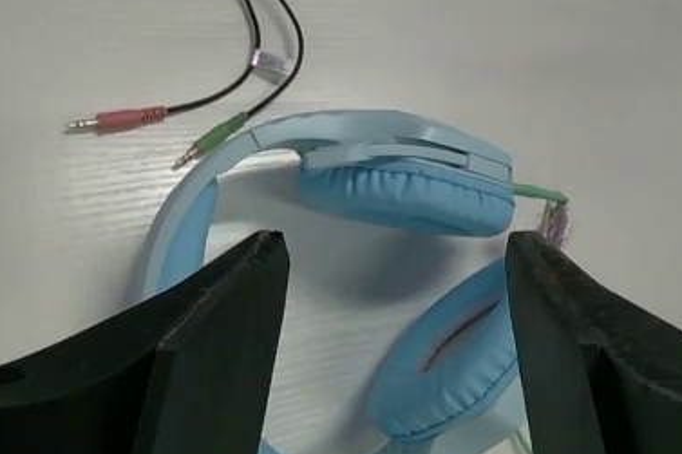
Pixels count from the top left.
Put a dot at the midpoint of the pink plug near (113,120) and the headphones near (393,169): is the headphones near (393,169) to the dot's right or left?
Right.
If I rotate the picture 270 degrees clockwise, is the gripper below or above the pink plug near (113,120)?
Above.
